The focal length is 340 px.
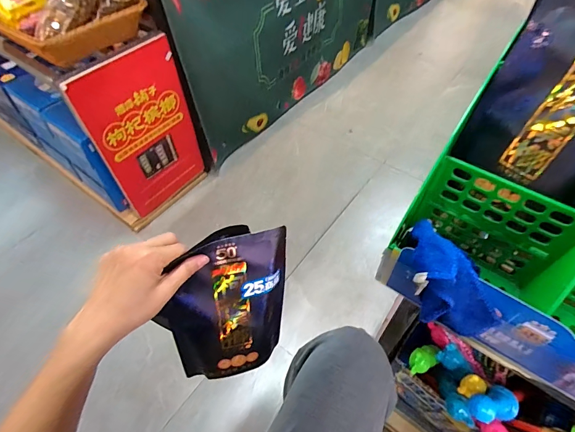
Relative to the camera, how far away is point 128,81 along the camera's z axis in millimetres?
867

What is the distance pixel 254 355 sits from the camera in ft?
1.61

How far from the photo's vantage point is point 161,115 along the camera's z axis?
1.01 m

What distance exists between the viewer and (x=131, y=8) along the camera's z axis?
2.855 ft

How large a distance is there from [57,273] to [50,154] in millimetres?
381

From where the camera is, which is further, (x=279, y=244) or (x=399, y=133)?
(x=399, y=133)

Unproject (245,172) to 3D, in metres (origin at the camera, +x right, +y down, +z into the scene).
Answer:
(-0.158, -0.166, 1.309)

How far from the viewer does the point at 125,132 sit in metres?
0.93

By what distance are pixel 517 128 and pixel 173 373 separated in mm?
899

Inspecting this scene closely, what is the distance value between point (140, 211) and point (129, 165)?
0.567 ft

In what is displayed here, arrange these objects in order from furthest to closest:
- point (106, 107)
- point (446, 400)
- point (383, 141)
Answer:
1. point (383, 141)
2. point (106, 107)
3. point (446, 400)

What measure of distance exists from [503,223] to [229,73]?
100.1cm

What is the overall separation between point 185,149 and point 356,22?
3.795 feet

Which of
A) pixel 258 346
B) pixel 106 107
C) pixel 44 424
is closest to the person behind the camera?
pixel 44 424

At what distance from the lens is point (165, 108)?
1.02 metres

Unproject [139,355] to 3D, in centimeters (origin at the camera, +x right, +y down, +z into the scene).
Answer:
(-38.0, 35.9, 88.4)

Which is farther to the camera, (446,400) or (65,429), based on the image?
(446,400)

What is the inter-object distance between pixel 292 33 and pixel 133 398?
131.8 cm

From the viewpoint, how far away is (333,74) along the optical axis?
5.582 feet

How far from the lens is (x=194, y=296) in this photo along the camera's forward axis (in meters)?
0.41

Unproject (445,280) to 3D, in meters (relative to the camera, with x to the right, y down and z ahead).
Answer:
(0.150, 0.061, 0.327)

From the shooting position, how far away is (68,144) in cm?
104.1

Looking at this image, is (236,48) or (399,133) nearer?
(236,48)
